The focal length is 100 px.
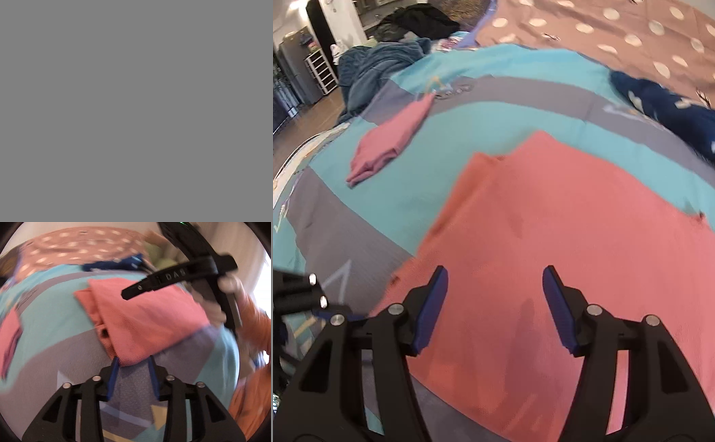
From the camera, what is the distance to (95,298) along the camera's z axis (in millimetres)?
196

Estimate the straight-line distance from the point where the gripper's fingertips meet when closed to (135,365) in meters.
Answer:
0.018

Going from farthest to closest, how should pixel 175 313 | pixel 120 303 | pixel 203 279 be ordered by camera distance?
pixel 175 313
pixel 120 303
pixel 203 279

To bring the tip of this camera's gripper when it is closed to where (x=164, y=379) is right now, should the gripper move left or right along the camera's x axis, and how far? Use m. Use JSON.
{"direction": "right", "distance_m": 0.025}

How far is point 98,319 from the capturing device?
174mm

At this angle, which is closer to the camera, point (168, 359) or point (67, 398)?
point (67, 398)

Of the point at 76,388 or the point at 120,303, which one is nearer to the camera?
the point at 76,388

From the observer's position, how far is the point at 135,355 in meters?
0.141

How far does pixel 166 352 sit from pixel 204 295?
113 millimetres

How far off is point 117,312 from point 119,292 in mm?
83

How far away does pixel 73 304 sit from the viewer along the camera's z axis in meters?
0.198

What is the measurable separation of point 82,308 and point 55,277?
0.305 meters

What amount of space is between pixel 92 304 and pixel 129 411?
7.85 inches

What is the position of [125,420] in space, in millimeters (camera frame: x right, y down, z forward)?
(-10, 103, 89)

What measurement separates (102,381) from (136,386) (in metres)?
0.063

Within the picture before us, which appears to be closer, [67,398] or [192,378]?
[67,398]

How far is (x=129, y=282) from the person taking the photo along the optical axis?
31.6 centimetres

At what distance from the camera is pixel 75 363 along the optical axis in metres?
0.122

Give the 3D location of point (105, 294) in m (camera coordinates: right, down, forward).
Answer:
(-0.064, -0.082, 0.213)

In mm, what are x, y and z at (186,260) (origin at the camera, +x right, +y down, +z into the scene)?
(723, -1007, 1070)

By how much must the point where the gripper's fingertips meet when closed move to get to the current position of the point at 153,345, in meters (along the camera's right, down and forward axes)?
(0.031, -0.013, 0.032)

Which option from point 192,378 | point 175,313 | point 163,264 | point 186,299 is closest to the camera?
point 192,378

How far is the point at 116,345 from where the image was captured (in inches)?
5.50

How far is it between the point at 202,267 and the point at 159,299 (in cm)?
18.8

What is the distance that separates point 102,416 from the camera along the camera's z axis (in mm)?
86

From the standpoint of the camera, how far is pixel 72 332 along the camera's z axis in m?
0.153

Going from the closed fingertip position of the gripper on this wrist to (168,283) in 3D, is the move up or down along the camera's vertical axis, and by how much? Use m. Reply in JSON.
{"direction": "up", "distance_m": 0.087}
